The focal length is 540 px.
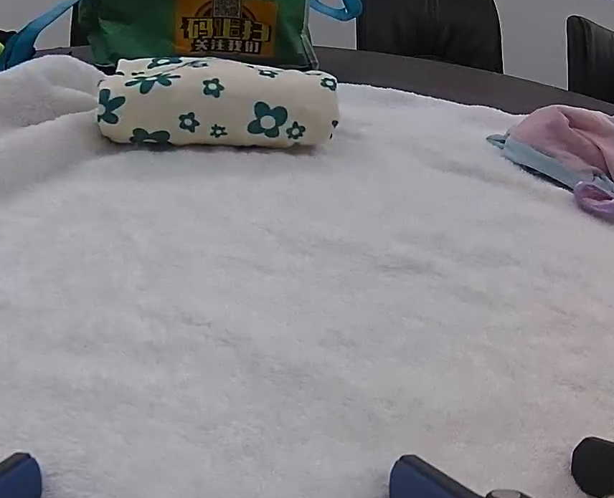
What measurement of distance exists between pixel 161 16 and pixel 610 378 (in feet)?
1.982

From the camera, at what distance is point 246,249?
263 mm

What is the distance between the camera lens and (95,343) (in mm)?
189

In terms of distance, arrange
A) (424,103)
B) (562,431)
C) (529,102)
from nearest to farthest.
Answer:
(562,431), (424,103), (529,102)

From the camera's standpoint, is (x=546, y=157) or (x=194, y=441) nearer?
(x=194, y=441)

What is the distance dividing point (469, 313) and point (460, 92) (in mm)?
580

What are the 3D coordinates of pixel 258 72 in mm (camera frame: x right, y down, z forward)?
(-32, -131, 379)

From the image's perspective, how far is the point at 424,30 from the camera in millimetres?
1609

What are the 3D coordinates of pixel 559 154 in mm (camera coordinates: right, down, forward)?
(222, -89, 428)

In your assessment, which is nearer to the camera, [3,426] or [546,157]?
[3,426]

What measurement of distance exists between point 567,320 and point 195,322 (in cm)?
18.1

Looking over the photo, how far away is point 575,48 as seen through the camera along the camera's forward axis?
5.047 feet

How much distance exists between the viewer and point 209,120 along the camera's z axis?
366 millimetres

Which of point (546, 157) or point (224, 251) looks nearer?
point (224, 251)

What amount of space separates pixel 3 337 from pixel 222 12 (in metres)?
0.535

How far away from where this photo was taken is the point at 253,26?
2.043 feet

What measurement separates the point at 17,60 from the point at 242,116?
442 mm

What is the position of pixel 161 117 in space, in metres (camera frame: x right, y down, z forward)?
(-0.098, -0.094, 0.358)

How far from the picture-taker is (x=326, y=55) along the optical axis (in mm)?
859

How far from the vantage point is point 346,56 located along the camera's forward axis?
884mm

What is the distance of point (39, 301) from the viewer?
209 millimetres

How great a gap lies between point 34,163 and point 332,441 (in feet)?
0.868

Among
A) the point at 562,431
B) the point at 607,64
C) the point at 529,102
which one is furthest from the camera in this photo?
the point at 607,64
